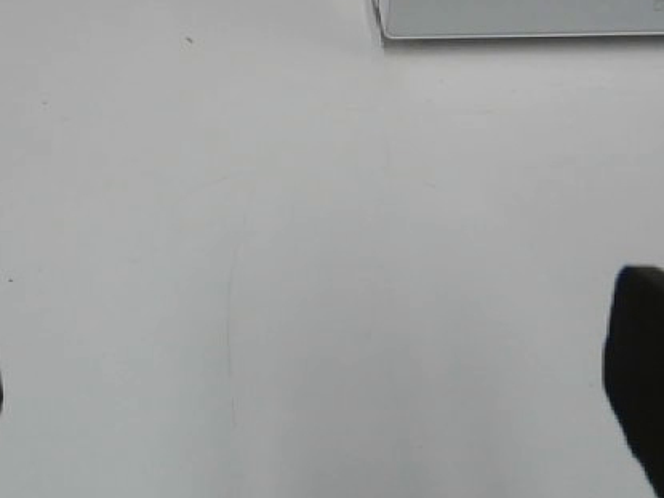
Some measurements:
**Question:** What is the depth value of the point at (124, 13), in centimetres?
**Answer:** 54.9 centimetres

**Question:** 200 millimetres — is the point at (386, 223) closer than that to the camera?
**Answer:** no

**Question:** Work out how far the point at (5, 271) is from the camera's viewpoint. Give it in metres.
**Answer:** 0.418 metres

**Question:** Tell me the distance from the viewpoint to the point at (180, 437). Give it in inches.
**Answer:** 14.5 inches

